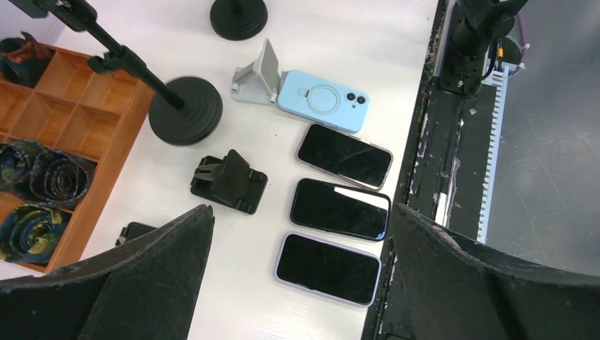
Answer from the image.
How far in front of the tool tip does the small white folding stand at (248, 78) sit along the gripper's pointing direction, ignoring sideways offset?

36.2 centimeters

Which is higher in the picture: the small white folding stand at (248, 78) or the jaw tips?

the small white folding stand at (248, 78)

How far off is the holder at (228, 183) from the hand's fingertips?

29.6 centimeters

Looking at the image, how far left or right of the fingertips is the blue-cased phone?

2.0 centimeters right

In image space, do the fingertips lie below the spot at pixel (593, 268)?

no

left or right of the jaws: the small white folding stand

left

